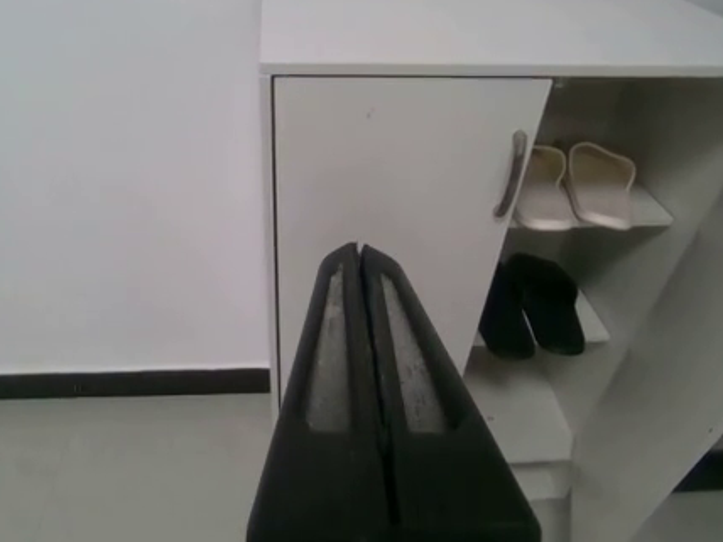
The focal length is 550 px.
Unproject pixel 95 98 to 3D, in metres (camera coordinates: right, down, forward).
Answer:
(-0.331, -0.215, 0.663)

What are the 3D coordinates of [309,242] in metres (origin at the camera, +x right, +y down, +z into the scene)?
(-0.050, -0.027, 0.518)

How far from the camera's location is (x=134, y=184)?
74.0 centimetres

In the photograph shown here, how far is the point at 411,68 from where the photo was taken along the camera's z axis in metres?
0.436

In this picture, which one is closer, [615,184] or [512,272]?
[615,184]

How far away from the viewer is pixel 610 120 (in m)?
0.790

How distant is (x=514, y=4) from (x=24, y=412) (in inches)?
39.52

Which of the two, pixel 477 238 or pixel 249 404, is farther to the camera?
pixel 249 404

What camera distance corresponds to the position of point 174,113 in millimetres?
687

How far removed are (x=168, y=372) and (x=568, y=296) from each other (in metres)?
0.679

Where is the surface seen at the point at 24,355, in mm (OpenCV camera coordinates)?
(-591, 148, 909)

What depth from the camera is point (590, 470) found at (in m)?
0.862

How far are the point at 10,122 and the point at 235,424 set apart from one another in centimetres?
60.2

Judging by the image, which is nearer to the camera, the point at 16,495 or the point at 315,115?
the point at 315,115

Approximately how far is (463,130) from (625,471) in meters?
0.568

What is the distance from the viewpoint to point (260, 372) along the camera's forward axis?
39.23 inches

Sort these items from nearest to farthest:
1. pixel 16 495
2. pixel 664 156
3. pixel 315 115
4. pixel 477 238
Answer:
pixel 315 115, pixel 477 238, pixel 664 156, pixel 16 495

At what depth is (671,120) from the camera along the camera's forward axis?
668mm

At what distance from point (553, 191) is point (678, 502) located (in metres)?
0.664

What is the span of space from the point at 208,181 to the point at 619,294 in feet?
1.893

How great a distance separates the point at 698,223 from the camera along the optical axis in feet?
2.054

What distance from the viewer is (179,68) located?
65.8 centimetres

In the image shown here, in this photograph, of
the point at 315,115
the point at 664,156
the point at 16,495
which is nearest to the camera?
the point at 315,115
